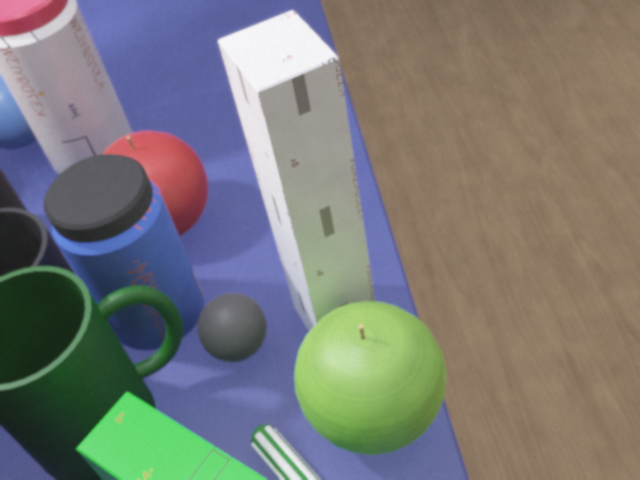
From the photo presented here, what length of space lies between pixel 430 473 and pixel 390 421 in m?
0.06

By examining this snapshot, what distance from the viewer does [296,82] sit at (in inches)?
12.46

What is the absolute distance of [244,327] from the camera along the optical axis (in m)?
0.45

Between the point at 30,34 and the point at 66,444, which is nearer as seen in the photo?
the point at 66,444

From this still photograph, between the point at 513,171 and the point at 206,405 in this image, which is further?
the point at 513,171

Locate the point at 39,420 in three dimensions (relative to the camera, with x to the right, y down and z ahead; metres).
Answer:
(-0.141, 0.091, 0.376)

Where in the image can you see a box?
(302,160)

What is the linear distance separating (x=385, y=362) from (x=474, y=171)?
1.40m

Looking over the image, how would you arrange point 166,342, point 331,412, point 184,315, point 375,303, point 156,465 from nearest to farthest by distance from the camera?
point 156,465
point 331,412
point 375,303
point 166,342
point 184,315

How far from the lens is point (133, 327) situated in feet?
1.52

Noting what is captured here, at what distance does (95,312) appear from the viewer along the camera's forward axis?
38.4cm

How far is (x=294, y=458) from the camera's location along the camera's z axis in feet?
1.34

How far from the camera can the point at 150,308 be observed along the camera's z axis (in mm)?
452

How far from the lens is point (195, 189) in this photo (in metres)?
0.52

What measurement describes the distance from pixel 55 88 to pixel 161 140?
94mm

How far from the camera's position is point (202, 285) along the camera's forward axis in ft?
1.70

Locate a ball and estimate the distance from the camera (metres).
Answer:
(232,327), 0.444 metres

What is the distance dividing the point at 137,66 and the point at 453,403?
88.2 cm

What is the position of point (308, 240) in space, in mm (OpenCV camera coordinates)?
(-6, 0, 385)
